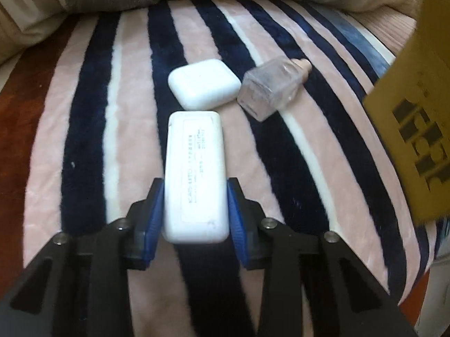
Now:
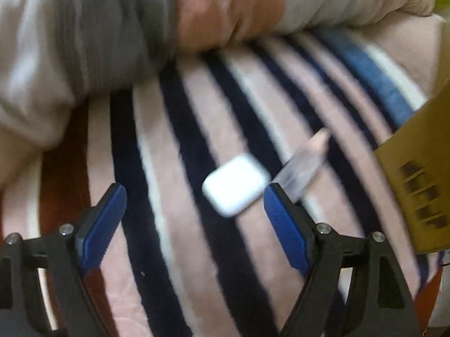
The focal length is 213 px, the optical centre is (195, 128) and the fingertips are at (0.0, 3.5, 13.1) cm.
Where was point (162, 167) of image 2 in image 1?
[130, 65]
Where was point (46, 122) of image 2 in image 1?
[35, 9]
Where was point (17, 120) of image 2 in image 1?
out of view
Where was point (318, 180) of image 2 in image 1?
[298, 102]
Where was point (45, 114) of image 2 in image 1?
[38, 5]
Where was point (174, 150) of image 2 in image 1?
[145, 54]
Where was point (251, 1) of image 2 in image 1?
out of view
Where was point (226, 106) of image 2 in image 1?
[207, 30]
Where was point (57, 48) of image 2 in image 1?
out of view
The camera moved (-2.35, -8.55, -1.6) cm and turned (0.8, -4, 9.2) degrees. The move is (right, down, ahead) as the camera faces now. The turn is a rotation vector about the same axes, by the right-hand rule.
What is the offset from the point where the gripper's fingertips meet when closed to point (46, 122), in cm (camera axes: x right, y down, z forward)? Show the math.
In image 1: (35, 9)
Lens distortion: too large to triangulate
Estimated depth: about 17.2 cm
Right of the camera: about -14.7 cm
Down from the camera: about -0.6 cm
Offset = (right, down, depth) - fingertips = (-14.7, -0.6, 17.2) - (0.0, 3.5, 13.1) = (-14.7, -4.1, 4.1) cm
Would the fingertips close on that exact spot? no
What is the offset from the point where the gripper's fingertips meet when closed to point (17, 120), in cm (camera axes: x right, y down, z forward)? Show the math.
In image 1: out of view, so can't triangulate
Estimated depth: about 14.0 cm
Right of the camera: about -15.9 cm
Down from the camera: about -0.7 cm
Offset = (right, down, depth) - fingertips = (-15.9, -0.7, 14.0) - (0.0, 3.5, 13.1) = (-15.9, -4.2, 0.9) cm
Would the fingertips close on that exact spot? no
